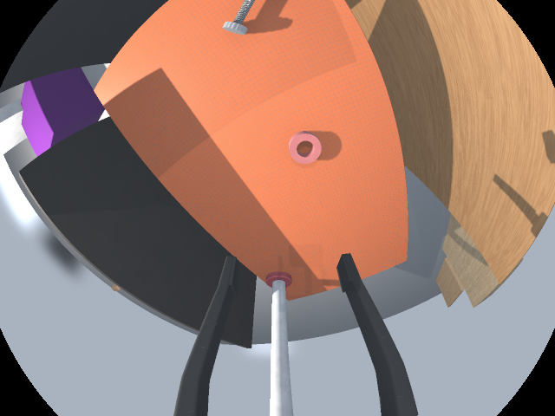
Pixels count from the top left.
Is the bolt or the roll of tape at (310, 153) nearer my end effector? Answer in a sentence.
Between the bolt and the roll of tape, the closer to the fingers is the roll of tape.
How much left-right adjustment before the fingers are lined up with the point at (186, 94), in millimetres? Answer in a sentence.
Measured left/right from the fingertips, the point at (186, 94) sits 171mm left.
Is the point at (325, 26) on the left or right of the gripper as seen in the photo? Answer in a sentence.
From the hand's current position, the point at (325, 26) is to the right.
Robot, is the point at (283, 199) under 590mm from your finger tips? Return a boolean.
True
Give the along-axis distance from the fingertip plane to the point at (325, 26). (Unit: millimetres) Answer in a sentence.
Measured along the approach axis, the fingertips are short of the point at (325, 26) by 259mm.
